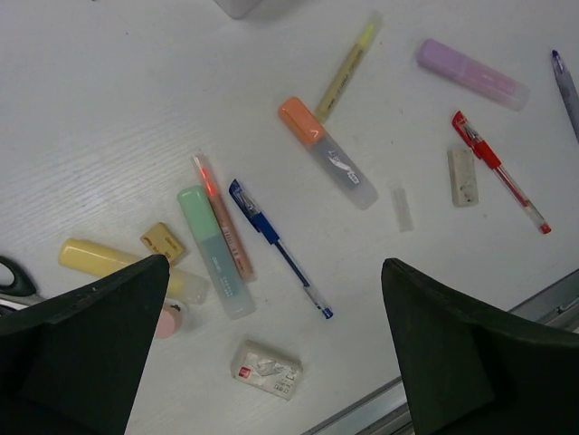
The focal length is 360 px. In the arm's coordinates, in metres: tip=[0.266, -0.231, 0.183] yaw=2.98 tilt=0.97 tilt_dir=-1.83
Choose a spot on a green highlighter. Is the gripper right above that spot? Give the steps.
Green highlighter: at (212, 249)
Spot straight below the gripper: (252, 257)
Error right in the image ~ -0.035 m
Error up in the image ~ 0.007 m
Image right, in the arm's axes = (cos(yaw), sin(yaw)) = (cos(2.98), sin(2.98)) = (-0.987, 0.161)
Image up, in the arm's axes = (-sin(yaw), cos(yaw)) = (-0.161, -0.987)
Move = error right * image right + error up * image up = -0.035 * (-0.987, 0.161) + 0.007 * (-0.161, -0.987) = (0.033, -0.013) m
Target = tip + move = (0.266, -0.231) + (0.033, -0.013) = (0.299, -0.244) m
Length of the move = sqrt(0.033**2 + (-0.013)**2) = 0.035 m
Lined up (within 0.02 m)? 0.035 >= 0.02, so no
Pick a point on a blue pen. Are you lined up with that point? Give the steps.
Blue pen: at (279, 246)
Spot straight below the gripper: (252, 257)
Error right in the image ~ 0.024 m
Error up in the image ~ 0.010 m
Image right, in the arm's axes = (cos(yaw), sin(yaw)) = (cos(2.98), sin(2.98)) = (-0.987, 0.161)
Image up, in the arm's axes = (-sin(yaw), cos(yaw)) = (-0.161, -0.987)
Move = error right * image right + error up * image up = 0.024 * (-0.987, 0.161) + 0.010 * (-0.161, -0.987) = (-0.025, -0.006) m
Target = tip + move = (0.266, -0.231) + (-0.025, -0.006) = (0.241, -0.237) m
Length of the move = sqrt((-0.025)**2 + (-0.006)**2) = 0.026 m
Lined up (within 0.02 m)? 0.026 >= 0.02, so no
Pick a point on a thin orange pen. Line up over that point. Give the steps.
Thin orange pen: at (222, 212)
Spot straight below the gripper: (252, 257)
Error right in the image ~ -0.026 m
Error up in the image ~ 0.038 m
Image right, in the arm's axes = (cos(yaw), sin(yaw)) = (cos(2.98), sin(2.98)) = (-0.987, 0.161)
Image up, in the arm's axes = (-sin(yaw), cos(yaw)) = (-0.161, -0.987)
Move = error right * image right + error up * image up = -0.026 * (-0.987, 0.161) + 0.038 * (-0.161, -0.987) = (0.020, -0.042) m
Target = tip + move = (0.266, -0.231) + (0.020, -0.042) = (0.286, -0.273) m
Length of the move = sqrt(0.020**2 + (-0.042)**2) = 0.047 m
Lined up before the move (within 0.02 m)? 0.047 >= 0.02, so no
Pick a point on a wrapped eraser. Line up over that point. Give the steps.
Wrapped eraser: at (265, 369)
Spot straight below the gripper: (252, 257)
Error right in the image ~ 0.011 m
Error up in the image ~ -0.093 m
Image right, in the arm's axes = (cos(yaw), sin(yaw)) = (cos(2.98), sin(2.98)) = (-0.987, 0.161)
Image up, in the arm's axes = (-sin(yaw), cos(yaw)) = (-0.161, -0.987)
Move = error right * image right + error up * image up = 0.011 * (-0.987, 0.161) + (-0.093) * (-0.161, -0.987) = (0.004, 0.094) m
Target = tip + move = (0.266, -0.231) + (0.004, 0.094) = (0.270, -0.137) m
Length of the move = sqrt(0.004**2 + 0.094**2) = 0.094 m
Lined up before the move (within 0.02 m)? 0.094 >= 0.02, so no
